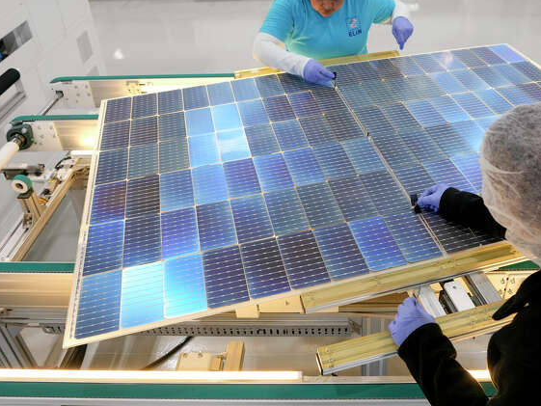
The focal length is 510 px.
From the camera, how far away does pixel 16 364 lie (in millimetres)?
2892

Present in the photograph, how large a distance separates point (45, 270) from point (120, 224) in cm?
33

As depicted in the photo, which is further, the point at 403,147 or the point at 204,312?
the point at 403,147

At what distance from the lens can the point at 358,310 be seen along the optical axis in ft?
6.52

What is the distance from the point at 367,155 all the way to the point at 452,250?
0.67 metres

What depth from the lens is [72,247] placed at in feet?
13.8

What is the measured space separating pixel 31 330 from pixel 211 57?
4.73m

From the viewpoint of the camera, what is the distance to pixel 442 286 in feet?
6.07

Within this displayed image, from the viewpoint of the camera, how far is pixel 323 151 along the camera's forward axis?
7.62 feet

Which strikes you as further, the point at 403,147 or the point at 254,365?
the point at 254,365

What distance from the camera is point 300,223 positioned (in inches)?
76.6

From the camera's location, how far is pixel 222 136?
8.36ft

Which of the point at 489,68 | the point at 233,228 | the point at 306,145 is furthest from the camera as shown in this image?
the point at 489,68

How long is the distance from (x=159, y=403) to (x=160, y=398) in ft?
0.09

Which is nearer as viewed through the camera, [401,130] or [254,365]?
[401,130]

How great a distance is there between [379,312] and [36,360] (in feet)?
8.30

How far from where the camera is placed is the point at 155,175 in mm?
2347

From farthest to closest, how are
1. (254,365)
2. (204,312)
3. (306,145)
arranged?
(254,365), (306,145), (204,312)

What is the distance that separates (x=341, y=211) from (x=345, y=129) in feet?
2.09

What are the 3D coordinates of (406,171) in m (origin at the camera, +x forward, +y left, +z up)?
(2.13, -0.59, 0.14)

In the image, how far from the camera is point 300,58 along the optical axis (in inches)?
115

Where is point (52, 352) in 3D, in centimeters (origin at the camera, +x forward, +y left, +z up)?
(360, 142, -99)

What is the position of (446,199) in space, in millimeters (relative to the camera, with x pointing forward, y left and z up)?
(1820, -654, 15)
